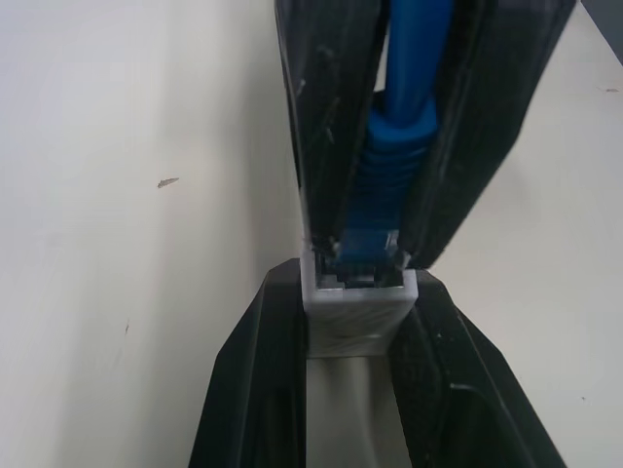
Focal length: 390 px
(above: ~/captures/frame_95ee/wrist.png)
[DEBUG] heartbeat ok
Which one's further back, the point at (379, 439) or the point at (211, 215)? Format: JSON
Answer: {"answer": "point at (211, 215)"}
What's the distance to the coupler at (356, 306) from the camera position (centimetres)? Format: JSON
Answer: {"answer_cm": 6.8}
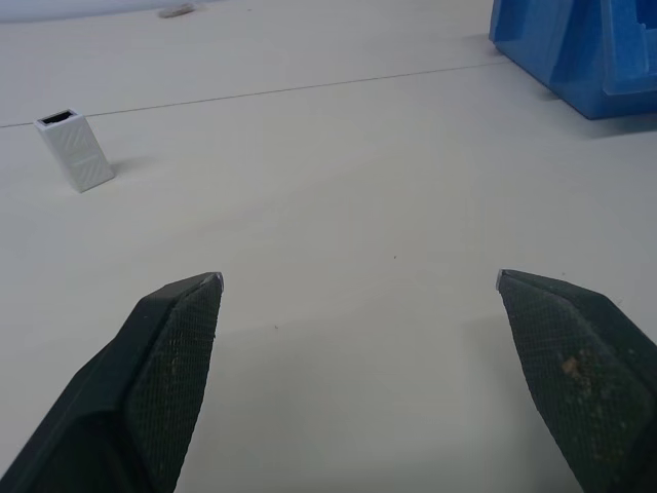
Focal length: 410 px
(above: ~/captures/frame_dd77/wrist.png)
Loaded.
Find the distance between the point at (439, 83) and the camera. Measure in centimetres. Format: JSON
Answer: {"answer_cm": 27.1}
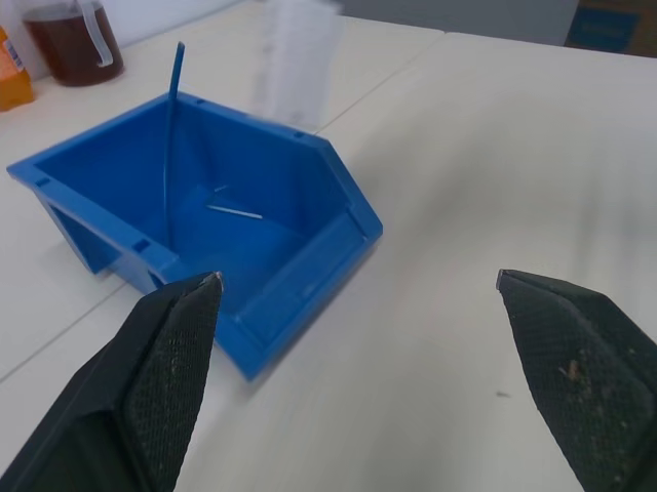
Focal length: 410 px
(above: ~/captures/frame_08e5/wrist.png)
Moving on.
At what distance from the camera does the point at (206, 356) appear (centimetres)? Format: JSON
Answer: {"answer_cm": 9.0}
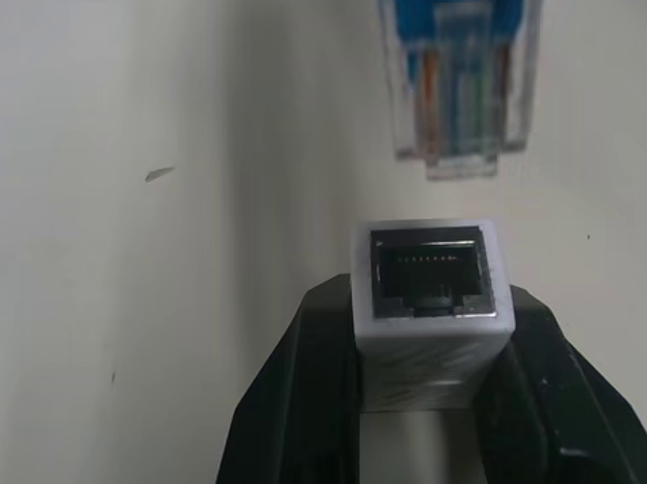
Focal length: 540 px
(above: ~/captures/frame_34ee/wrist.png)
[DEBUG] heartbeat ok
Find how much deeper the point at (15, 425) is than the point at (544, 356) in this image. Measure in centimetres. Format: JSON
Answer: {"answer_cm": 3.1}
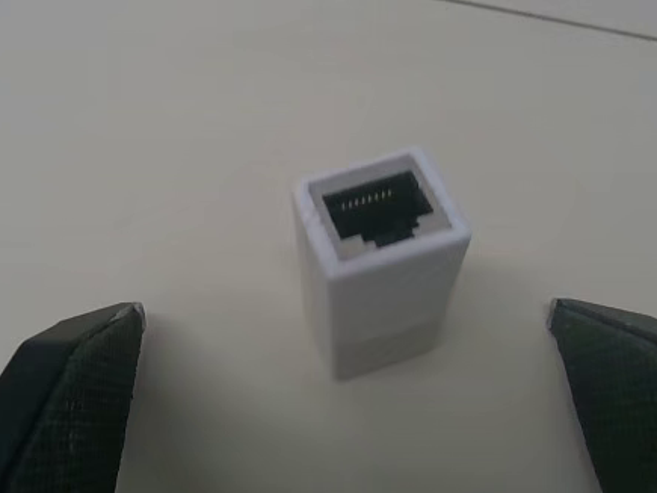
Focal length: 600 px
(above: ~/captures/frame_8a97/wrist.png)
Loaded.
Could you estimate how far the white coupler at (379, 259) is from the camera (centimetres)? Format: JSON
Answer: {"answer_cm": 8.3}
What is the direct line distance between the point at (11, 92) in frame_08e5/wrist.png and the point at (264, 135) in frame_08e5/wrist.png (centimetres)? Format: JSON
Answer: {"answer_cm": 40.3}
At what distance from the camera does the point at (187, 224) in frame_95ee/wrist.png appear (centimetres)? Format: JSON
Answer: {"answer_cm": 11.1}
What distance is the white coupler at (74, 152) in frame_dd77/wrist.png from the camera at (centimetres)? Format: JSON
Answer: {"answer_cm": 19.6}
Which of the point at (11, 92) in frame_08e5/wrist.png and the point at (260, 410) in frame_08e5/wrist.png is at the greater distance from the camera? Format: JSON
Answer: {"answer": "point at (11, 92) in frame_08e5/wrist.png"}
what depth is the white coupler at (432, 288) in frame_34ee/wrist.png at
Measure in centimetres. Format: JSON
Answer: {"answer_cm": 7.1}
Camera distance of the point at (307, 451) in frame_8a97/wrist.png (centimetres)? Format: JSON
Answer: {"answer_cm": 9.7}
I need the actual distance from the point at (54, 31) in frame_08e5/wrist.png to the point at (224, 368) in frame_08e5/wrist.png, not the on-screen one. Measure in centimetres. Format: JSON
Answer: {"answer_cm": 48.8}
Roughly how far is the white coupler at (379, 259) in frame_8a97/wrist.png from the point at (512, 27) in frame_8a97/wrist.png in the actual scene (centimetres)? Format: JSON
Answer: {"answer_cm": 10.6}
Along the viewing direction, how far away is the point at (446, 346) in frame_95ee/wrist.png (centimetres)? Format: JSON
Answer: {"answer_cm": 6.2}
